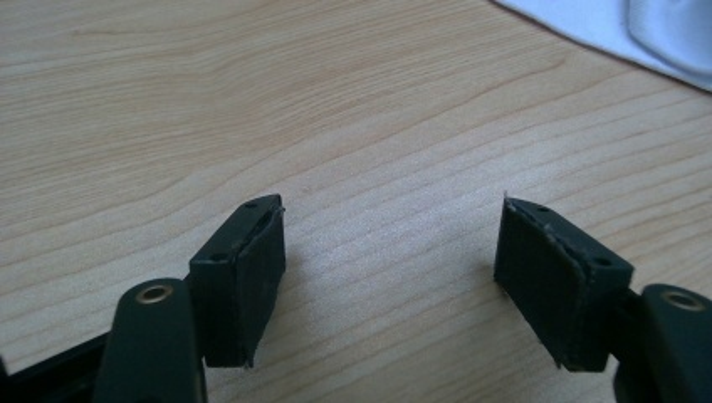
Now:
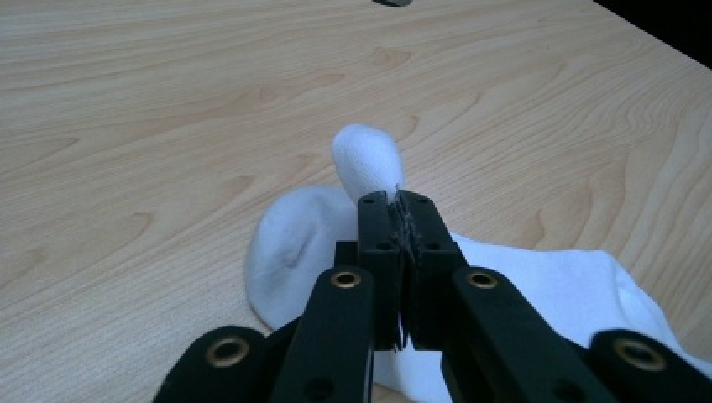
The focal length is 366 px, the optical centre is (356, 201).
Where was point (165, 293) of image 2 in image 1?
[391, 19]
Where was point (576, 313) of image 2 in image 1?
out of view
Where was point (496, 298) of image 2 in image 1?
on the gripper
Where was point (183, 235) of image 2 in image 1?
out of view
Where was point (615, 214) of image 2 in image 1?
out of view
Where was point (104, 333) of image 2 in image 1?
[347, 38]
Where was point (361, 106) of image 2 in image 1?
out of view
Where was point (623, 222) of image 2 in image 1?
out of view
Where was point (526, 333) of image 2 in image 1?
on the gripper
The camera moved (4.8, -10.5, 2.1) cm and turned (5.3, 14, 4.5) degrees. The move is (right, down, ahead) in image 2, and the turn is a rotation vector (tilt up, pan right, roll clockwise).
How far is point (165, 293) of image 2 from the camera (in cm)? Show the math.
In image 1: (391, 19)
Lens distortion: small
With the camera's turn undone = (391, 19) rotated by (-5.3, -14, -4.5) degrees = (289, 59)
Shift in y = 59 − 293 = -234 px
Pixels from centre = 59 − 201 = -142 px
Depth = (focal length × move down − pixels from centre × move ahead) / shift = (366 × (-10.5) − (-142) × 2.1) / (-234) = (-3843 − (-298.2)) / (-234) = -3544.8 / (-234) = 15.1 cm
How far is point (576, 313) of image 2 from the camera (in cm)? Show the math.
In image 1: out of view, so can't triangulate
Depth by eye ≈ 17.0 cm
